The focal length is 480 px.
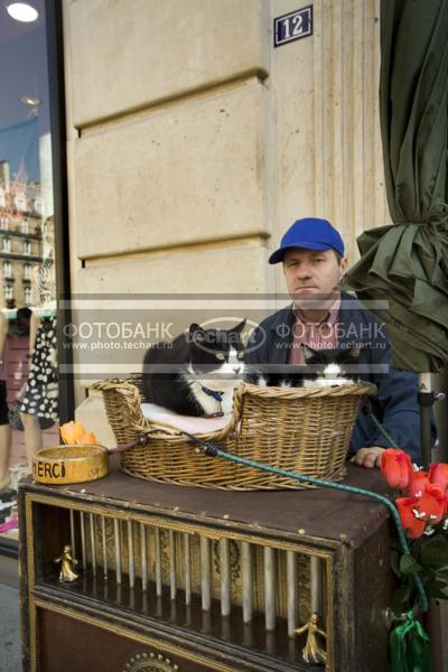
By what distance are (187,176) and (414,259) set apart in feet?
4.63

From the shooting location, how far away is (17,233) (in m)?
3.03

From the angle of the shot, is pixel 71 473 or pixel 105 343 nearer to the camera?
pixel 71 473

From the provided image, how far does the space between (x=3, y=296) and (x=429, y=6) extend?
2.71m

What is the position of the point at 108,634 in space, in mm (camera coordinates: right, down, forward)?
(-261, 672, 1088)

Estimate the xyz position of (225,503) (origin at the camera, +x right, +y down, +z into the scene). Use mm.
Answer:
(3, 330, 952)

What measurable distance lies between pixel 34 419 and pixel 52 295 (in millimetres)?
742

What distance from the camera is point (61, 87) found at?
259 cm

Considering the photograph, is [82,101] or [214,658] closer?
[214,658]

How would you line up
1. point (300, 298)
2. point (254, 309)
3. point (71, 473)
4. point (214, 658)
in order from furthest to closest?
point (254, 309)
point (300, 298)
point (71, 473)
point (214, 658)

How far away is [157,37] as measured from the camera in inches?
88.1

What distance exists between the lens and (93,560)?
1201 millimetres

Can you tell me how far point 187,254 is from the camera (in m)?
2.23

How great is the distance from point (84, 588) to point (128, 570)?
108 mm

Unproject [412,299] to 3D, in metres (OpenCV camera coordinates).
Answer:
(0.42, -0.08, 1.07)

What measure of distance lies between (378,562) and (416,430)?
497mm

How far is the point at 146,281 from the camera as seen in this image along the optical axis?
2332 mm

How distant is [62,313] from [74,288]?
0.50ft

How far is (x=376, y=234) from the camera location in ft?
3.80

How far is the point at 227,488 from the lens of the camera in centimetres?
104

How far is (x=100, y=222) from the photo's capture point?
247 centimetres

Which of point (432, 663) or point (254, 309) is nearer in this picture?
point (432, 663)

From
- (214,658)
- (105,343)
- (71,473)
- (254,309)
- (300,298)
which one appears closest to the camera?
(214,658)
